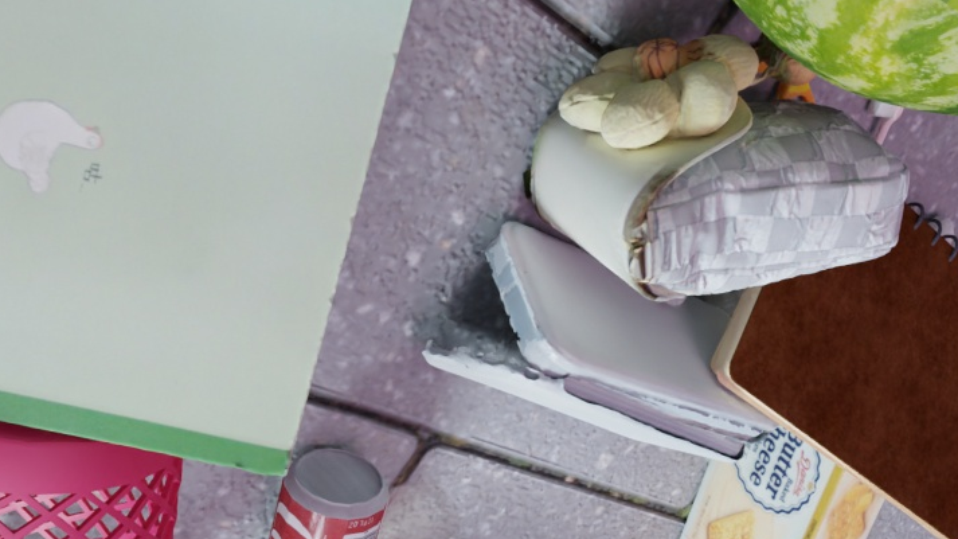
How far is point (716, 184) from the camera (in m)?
0.538
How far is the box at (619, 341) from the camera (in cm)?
66.9
